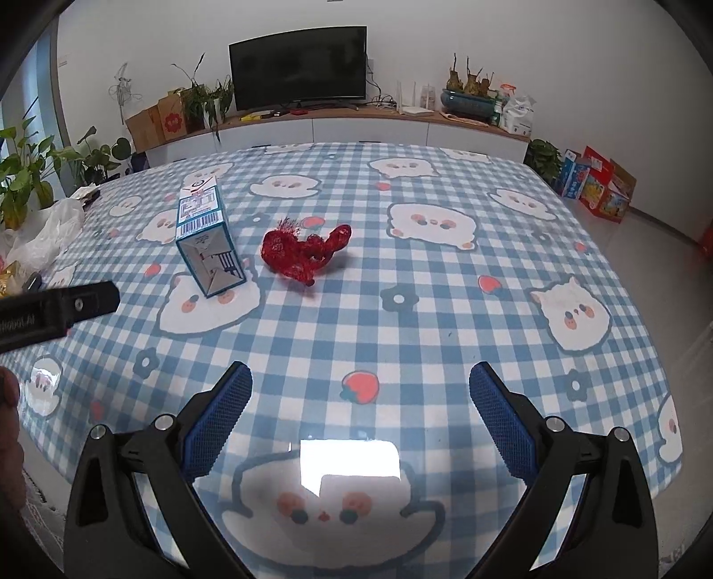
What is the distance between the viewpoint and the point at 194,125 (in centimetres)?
114.6

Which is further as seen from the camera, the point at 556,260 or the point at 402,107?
the point at 402,107

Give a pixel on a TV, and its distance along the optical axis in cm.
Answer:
[299, 67], 103.6 cm

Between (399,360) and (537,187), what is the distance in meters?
0.421

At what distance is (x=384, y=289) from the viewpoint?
22.3cm

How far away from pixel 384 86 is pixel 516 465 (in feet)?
5.294

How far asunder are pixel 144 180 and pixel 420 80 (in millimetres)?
1389

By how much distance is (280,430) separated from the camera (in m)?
0.145

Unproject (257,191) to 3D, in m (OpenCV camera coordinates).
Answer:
(-0.145, -0.135, 0.340)

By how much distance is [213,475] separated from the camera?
12.0 cm

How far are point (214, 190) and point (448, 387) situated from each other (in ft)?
0.826

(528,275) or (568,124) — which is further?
(568,124)

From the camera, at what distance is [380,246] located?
25.9 cm

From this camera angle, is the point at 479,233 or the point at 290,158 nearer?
the point at 479,233

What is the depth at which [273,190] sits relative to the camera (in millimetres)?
339

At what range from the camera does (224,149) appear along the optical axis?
123.9 centimetres

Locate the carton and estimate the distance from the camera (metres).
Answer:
[206,236], 0.177 metres

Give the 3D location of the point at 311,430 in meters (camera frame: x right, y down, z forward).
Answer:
(-0.031, 0.084, 0.146)

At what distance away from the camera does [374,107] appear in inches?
48.92

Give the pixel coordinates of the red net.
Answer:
[303, 252]
